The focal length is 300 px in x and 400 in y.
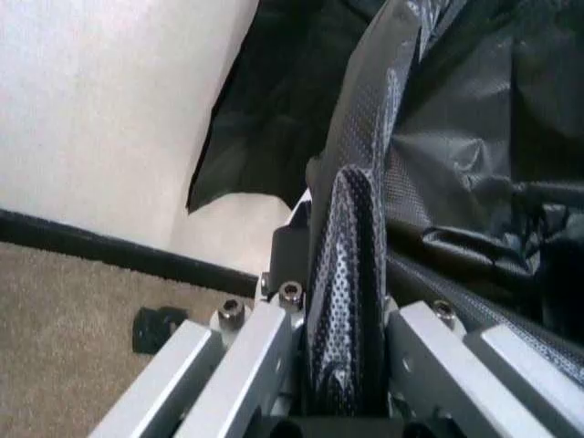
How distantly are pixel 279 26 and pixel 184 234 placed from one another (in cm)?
31.4

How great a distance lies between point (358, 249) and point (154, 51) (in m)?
0.330

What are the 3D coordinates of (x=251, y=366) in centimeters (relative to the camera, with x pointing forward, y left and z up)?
(6.8, 0.9, -2.5)

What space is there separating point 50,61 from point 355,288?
38.3cm

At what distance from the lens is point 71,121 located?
35.0 centimetres

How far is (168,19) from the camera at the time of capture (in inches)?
12.25

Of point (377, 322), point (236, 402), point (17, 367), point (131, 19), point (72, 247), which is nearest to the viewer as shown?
point (236, 402)

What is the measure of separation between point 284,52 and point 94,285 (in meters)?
0.400

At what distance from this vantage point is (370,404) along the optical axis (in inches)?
3.34

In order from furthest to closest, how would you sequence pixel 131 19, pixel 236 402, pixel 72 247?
pixel 72 247, pixel 131 19, pixel 236 402

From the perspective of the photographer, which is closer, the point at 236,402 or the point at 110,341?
the point at 236,402

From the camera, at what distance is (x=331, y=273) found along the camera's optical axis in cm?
8.3

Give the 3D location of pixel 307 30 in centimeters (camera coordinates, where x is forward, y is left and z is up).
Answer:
(29.9, -1.7, 14.5)

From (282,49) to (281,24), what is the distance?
26 mm

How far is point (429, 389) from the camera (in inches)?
2.82

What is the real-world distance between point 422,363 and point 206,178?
0.318 metres

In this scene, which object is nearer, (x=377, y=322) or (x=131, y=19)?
(x=377, y=322)

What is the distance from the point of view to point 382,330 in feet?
0.277

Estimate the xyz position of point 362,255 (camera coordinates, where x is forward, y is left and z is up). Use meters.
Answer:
(0.083, -0.020, -0.007)

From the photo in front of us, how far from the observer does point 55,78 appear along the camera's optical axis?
321 mm

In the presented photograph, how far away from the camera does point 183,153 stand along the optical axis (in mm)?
404

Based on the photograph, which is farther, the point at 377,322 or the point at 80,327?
the point at 80,327

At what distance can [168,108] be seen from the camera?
0.364 m
